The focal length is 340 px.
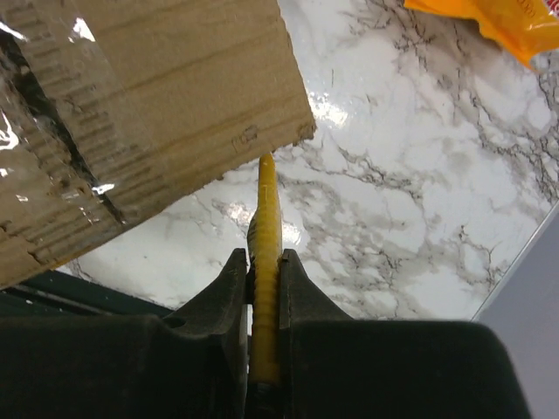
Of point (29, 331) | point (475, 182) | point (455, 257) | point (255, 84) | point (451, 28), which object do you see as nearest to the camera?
point (29, 331)

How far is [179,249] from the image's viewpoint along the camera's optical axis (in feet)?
1.020

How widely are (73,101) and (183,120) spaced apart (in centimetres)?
3.2

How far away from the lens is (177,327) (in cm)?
7.1

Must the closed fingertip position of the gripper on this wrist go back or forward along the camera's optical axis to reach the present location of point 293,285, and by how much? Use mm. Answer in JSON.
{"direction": "back", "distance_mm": 49}

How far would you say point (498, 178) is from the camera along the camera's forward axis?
13.71 inches

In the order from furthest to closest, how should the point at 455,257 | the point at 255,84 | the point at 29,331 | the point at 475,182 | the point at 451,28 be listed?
the point at 455,257
the point at 475,182
the point at 451,28
the point at 255,84
the point at 29,331

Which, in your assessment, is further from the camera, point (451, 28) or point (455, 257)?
point (455, 257)

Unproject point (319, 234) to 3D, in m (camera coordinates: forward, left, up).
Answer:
(0.331, -0.036, -0.022)

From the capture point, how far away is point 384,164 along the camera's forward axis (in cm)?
32.1

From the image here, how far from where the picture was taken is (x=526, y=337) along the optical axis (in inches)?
15.25

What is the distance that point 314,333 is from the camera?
39 millimetres

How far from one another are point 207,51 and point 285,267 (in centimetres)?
7.4

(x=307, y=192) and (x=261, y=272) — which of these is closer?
(x=261, y=272)

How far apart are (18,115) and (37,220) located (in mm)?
32

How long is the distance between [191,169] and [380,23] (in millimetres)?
244

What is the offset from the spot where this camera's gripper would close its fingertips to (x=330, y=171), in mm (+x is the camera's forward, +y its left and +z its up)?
(164, -50, 56)

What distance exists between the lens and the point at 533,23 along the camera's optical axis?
24.5 cm

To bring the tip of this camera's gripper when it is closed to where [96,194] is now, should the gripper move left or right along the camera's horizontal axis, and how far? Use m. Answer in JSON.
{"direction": "left", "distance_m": 0.054}

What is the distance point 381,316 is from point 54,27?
371 mm

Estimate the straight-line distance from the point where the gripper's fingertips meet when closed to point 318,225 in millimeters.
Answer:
184

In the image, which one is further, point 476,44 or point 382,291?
point 382,291

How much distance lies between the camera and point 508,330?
405mm

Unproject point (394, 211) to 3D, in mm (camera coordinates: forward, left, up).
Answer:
(339, -111, 0)

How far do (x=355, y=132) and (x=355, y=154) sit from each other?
2.0cm

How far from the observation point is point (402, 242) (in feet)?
1.153

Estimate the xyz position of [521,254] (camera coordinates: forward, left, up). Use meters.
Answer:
(0.390, -0.275, -0.050)
